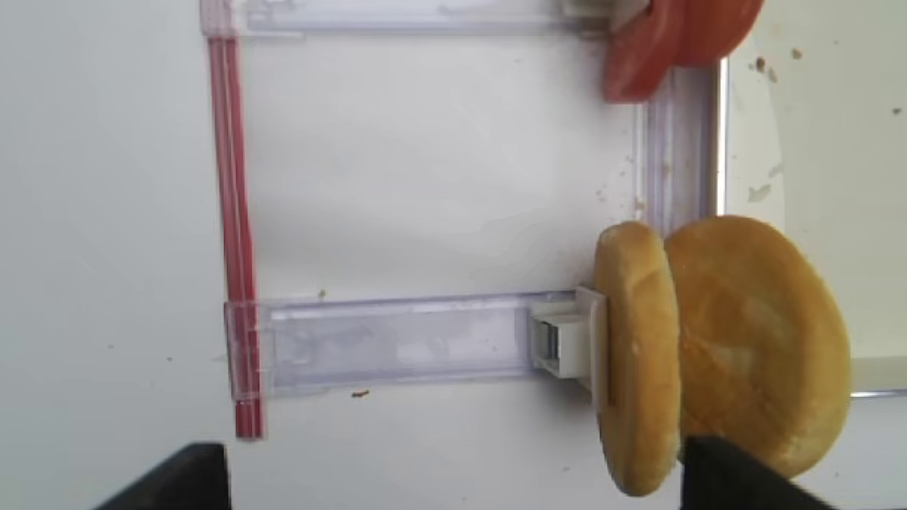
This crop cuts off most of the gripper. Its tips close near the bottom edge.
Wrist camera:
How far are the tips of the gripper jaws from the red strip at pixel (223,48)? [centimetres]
About 22.0 cm.
